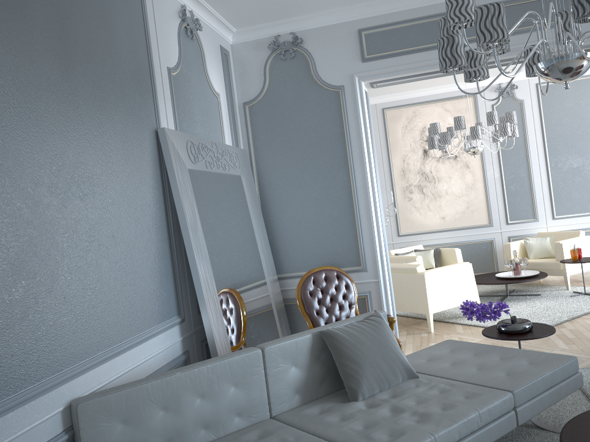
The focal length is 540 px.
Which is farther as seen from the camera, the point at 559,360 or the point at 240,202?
the point at 240,202

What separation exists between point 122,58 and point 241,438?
1839 mm

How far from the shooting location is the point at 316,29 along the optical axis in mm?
4190

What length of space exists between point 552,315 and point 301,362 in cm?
345

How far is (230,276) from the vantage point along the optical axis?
3353 millimetres

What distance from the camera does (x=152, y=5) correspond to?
3.05 metres

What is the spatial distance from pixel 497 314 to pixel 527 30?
6.79 ft

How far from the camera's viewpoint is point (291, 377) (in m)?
2.50

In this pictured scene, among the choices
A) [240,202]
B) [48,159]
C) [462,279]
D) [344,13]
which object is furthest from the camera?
[462,279]

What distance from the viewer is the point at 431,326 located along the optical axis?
16.5ft

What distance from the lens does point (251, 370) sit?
7.80ft

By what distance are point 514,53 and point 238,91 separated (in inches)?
82.5

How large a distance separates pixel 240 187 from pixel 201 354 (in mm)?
1304

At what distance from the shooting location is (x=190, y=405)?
86.7 inches

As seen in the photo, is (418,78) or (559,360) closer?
(559,360)

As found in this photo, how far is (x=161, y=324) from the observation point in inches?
108

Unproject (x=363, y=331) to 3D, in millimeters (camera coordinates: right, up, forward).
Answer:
(329, -534, 2629)

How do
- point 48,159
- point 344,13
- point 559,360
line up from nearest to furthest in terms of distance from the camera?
point 48,159 < point 559,360 < point 344,13

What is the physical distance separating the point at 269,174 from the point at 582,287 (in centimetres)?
409

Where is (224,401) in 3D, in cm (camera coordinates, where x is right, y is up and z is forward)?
(-29, -76, 229)

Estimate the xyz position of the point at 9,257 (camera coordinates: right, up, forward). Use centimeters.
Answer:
(-94, -12, 179)

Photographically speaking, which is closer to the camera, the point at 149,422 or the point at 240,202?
the point at 149,422

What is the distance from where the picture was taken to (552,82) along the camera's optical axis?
7.47ft
